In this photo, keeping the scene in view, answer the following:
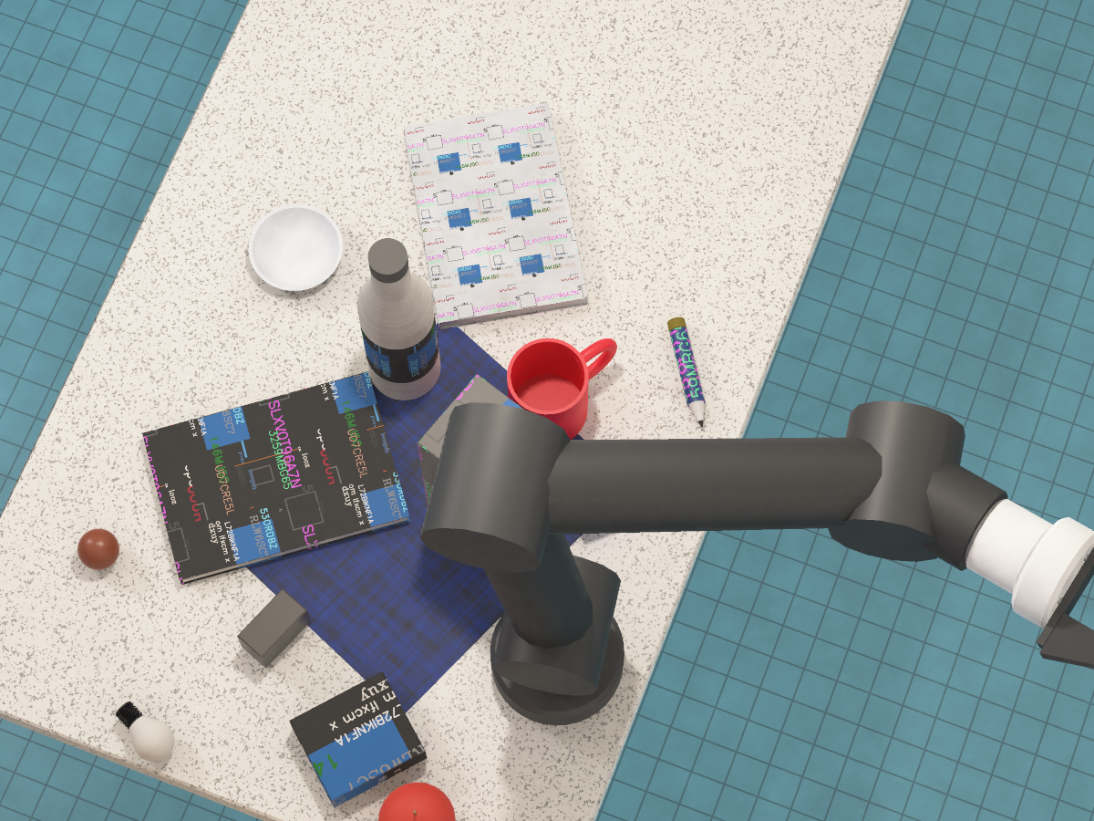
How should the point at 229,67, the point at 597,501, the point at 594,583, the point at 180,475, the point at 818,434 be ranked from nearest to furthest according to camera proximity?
the point at 597,501 < the point at 594,583 < the point at 180,475 < the point at 229,67 < the point at 818,434

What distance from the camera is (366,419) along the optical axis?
217.2 centimetres

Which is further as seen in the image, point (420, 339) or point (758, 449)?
point (420, 339)

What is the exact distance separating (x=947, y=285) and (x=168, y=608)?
1.225 m

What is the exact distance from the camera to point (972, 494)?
5.852ft

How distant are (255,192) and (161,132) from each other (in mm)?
885

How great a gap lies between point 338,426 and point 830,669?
89.9cm

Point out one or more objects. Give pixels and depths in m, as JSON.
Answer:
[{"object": "ball", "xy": [98, 549], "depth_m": 2.115}, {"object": "mug", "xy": [556, 379], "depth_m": 2.193}]

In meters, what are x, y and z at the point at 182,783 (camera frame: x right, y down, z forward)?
(-0.288, 0.295, 2.083)

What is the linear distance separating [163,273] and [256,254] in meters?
0.082

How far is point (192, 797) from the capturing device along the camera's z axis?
283.3 cm

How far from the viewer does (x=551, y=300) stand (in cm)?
220.6

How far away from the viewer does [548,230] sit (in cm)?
222.8

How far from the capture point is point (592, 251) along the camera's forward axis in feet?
7.342

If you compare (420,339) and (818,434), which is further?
(818,434)

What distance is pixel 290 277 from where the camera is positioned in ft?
7.304

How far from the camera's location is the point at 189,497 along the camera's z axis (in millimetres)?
2149

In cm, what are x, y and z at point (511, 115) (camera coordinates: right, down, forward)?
(-3.0, -25.4, 226.5)
